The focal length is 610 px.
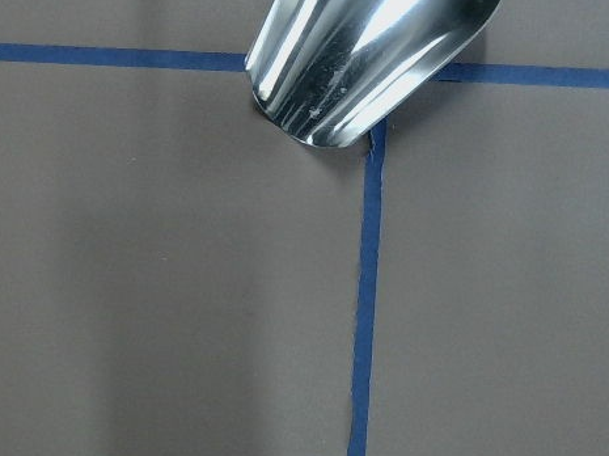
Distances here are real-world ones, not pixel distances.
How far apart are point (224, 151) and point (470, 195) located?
0.13 metres

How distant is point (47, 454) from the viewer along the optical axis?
1.128ft

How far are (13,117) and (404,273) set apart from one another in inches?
9.20

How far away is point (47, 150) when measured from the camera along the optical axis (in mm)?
331

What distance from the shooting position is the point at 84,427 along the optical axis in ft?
1.12

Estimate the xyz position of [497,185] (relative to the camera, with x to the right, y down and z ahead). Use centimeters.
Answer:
(10.1, -2.3, 32.5)

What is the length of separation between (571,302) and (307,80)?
18.0 cm

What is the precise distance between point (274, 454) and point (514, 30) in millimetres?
261

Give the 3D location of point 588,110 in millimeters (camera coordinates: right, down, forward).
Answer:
(147, -61, 321)

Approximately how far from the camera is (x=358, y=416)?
338mm

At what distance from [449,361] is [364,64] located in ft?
0.53

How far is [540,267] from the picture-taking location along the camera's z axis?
1.077ft

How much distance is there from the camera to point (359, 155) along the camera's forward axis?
12.86 inches

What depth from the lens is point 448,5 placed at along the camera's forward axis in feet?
0.96

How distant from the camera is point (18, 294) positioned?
1.107 feet

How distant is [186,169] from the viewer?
12.99 inches

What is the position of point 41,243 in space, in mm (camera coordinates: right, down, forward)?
(-149, 9, 335)

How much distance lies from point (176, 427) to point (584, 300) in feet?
0.76
